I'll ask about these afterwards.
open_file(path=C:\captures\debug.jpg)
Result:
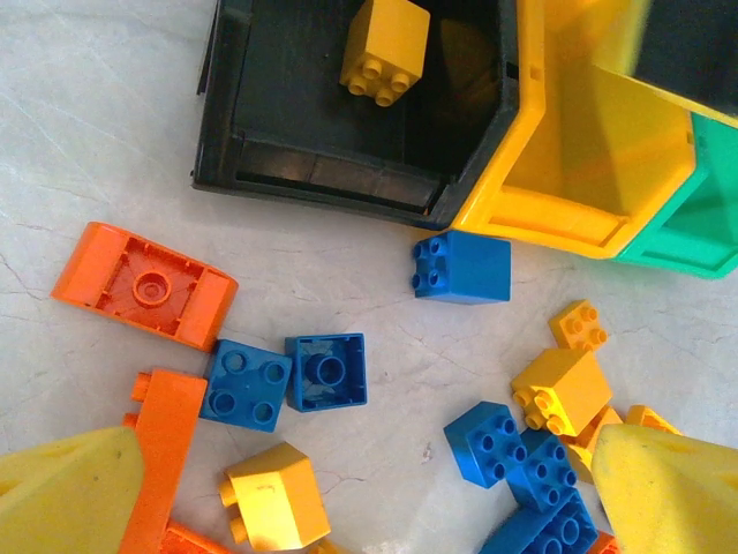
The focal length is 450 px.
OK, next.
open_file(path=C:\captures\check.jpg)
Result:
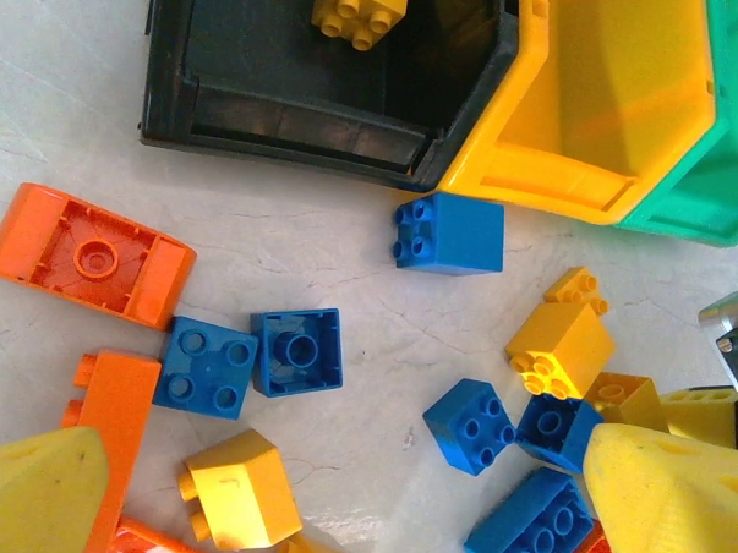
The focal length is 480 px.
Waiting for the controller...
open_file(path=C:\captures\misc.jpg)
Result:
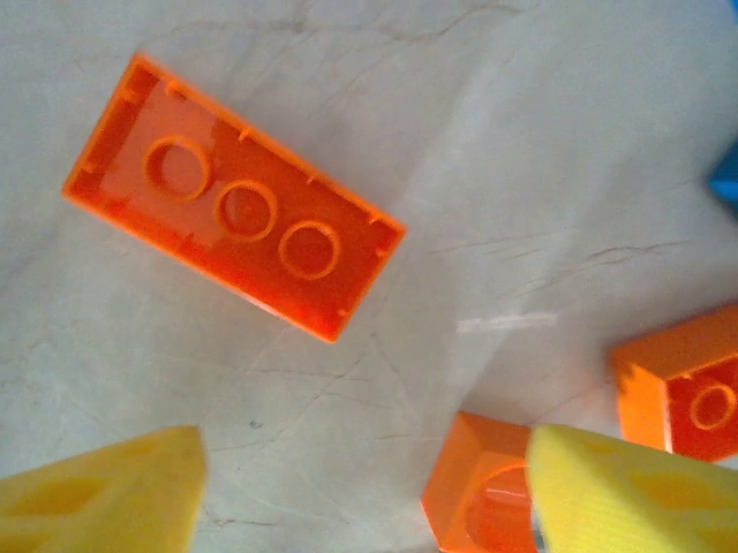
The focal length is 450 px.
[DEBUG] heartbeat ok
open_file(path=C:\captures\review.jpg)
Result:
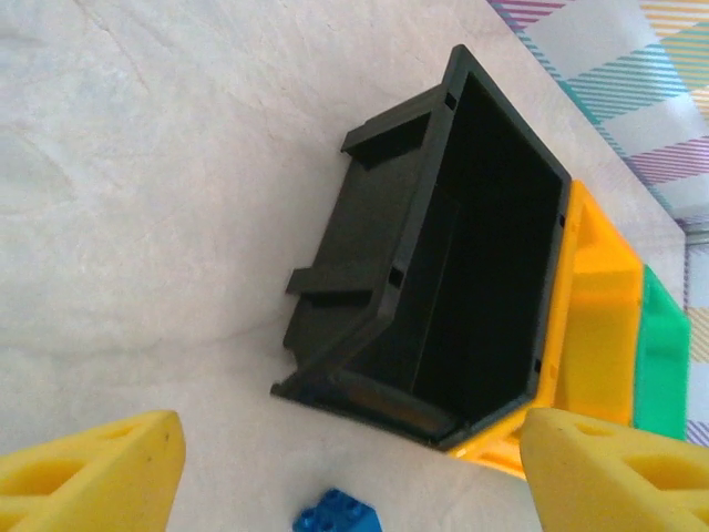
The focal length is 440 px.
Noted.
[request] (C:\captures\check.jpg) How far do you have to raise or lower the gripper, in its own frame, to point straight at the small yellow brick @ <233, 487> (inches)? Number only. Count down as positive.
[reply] 2.7
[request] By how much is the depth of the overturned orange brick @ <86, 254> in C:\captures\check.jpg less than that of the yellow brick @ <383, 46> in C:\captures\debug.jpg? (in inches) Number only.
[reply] 2.1
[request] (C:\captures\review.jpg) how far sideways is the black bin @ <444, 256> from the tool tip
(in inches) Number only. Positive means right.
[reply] 2.6
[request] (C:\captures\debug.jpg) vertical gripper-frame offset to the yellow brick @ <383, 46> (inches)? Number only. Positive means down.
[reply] -3.0
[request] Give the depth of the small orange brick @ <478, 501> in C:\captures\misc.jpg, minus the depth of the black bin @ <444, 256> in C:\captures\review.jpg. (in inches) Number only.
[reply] -7.1
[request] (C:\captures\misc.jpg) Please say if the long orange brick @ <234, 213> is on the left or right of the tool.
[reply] left
